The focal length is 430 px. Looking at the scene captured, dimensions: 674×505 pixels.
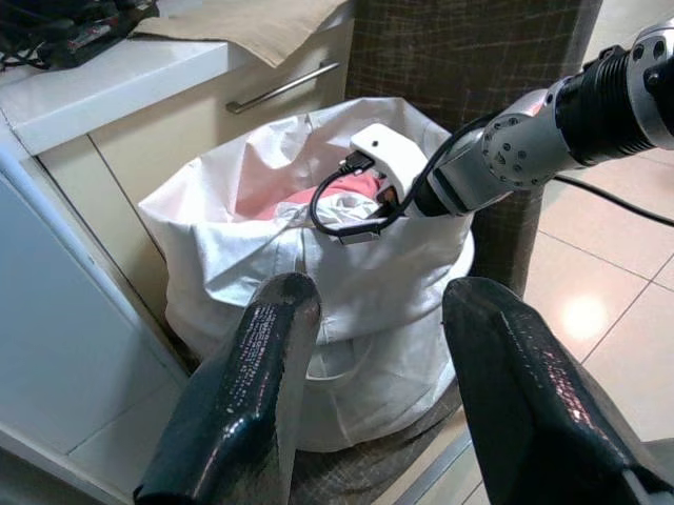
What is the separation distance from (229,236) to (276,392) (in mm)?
301

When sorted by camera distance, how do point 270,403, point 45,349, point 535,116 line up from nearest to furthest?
point 270,403 < point 535,116 < point 45,349

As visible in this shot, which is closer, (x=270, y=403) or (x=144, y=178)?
(x=270, y=403)

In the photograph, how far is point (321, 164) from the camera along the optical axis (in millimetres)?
601

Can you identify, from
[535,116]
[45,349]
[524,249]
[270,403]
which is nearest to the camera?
[270,403]

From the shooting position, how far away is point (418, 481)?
80.2 cm

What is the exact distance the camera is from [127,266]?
60.0 centimetres

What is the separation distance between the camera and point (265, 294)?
3.21 inches

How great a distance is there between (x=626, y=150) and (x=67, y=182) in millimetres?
551

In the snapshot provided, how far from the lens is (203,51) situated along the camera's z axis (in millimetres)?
530

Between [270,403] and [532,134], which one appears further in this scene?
[532,134]

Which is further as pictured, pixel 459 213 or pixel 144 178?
pixel 144 178

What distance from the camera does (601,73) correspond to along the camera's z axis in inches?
8.82

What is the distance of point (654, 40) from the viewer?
201 millimetres

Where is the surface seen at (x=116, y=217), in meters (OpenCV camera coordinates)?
(-0.294, -0.053, 0.558)

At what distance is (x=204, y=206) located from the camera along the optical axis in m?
0.514

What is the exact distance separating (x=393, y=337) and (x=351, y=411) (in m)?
0.094

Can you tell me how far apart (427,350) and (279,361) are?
41.0cm

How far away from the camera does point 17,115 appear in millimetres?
459

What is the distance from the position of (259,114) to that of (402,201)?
0.369 meters

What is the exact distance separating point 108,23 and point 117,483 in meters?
0.642

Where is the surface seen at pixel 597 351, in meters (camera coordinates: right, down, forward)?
(0.635, 0.232, 1.037)

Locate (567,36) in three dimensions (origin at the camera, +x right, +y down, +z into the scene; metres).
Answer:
(0.227, -0.221, 0.417)
